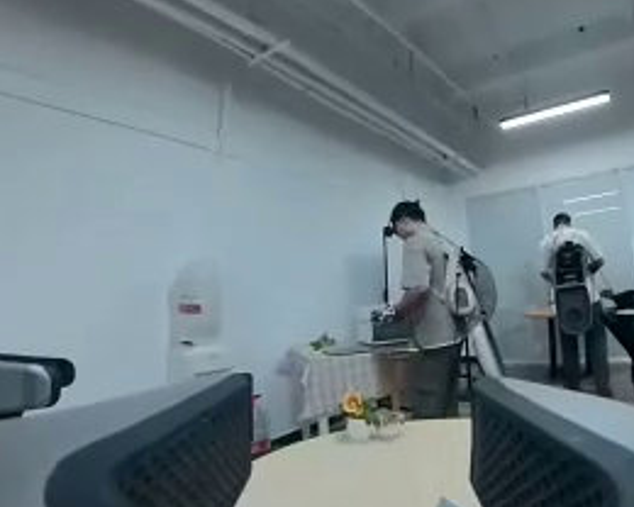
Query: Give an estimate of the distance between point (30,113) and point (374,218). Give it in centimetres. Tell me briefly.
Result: Around 295 cm.
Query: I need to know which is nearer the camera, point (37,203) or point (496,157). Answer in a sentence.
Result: The closer one is point (37,203).
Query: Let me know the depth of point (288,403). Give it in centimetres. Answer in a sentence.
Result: Its depth is about 272 cm.
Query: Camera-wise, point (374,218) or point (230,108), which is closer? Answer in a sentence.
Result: Point (230,108) is closer to the camera.
